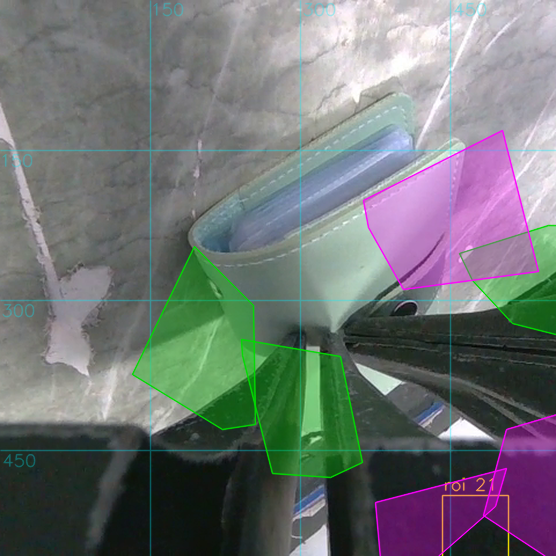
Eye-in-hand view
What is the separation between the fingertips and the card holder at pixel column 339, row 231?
40 mm
